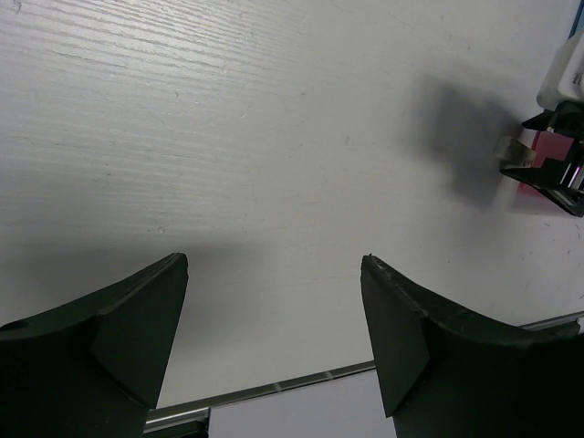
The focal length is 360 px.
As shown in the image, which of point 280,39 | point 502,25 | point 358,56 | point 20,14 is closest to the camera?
point 20,14

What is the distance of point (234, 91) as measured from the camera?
0.699 ft

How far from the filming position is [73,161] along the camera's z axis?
184mm

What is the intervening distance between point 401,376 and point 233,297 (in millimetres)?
172

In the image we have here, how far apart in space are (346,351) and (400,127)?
0.202m

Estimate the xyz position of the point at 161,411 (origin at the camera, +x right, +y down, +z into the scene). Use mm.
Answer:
(-87, 134, 252)

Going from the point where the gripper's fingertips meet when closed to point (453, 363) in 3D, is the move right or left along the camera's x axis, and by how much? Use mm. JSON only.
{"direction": "right", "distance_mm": 37}

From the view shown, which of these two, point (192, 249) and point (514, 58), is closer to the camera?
point (192, 249)

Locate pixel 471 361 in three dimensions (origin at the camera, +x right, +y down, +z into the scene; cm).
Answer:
(3.2, 2.4, 6.0)

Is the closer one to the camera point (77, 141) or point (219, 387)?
point (77, 141)

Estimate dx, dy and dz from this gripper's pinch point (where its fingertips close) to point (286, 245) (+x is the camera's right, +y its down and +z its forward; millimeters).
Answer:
(7, 0, 113)

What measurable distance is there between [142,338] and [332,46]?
0.212 metres

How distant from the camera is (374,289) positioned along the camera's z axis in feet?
0.409

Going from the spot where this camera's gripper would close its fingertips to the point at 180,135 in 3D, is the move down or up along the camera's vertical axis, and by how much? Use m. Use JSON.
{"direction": "up", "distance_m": 0.067}

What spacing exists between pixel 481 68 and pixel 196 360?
1.095ft

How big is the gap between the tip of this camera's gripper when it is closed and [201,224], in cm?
9.3

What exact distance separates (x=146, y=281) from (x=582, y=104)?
0.247 metres

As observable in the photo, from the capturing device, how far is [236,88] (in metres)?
0.213

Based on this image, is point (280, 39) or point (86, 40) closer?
point (86, 40)

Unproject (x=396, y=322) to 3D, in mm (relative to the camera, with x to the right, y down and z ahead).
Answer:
(31, 28, 101)

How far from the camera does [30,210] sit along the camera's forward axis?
0.595 feet

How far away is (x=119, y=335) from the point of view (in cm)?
9.0

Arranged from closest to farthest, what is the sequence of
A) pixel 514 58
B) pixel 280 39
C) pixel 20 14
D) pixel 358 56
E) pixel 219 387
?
pixel 20 14, pixel 280 39, pixel 358 56, pixel 219 387, pixel 514 58

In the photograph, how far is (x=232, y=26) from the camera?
7.95 inches

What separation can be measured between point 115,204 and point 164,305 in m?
0.101

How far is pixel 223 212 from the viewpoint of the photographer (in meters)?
0.232

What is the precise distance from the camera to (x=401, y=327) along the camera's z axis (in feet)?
0.316
